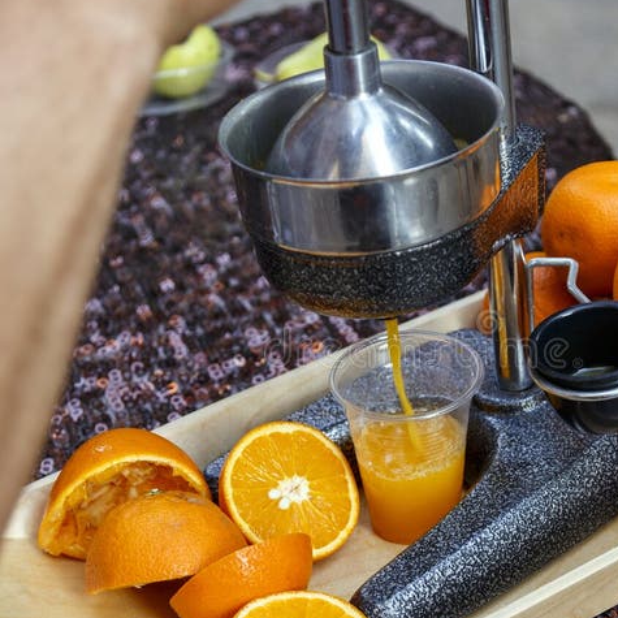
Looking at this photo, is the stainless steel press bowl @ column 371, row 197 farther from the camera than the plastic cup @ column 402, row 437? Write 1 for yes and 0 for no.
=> 0
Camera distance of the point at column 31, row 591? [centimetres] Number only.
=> 103.4
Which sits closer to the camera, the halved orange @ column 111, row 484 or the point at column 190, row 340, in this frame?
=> halved orange @ column 111, row 484
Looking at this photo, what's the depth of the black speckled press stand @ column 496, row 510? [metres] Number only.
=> 1.042
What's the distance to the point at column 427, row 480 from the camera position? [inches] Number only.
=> 41.6
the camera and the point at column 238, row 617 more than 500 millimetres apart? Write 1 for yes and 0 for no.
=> 1
